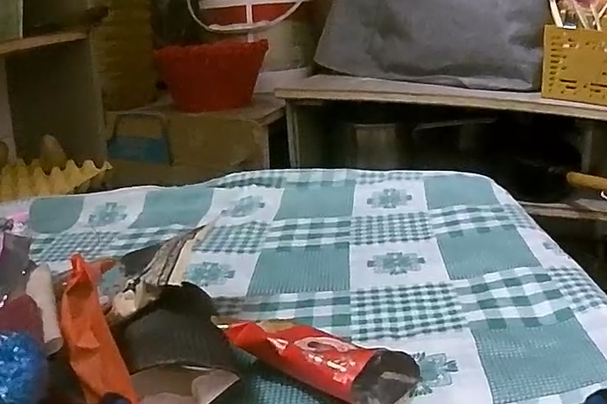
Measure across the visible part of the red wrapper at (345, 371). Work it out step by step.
True size ≈ 10.7 cm
Edge pixels: (228, 338), (411, 390)
Size in pixels = √((411 − 228)² + (390 − 338)²) = 190 px
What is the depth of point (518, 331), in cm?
34.7
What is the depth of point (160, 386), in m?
0.265
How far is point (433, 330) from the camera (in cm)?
35.7
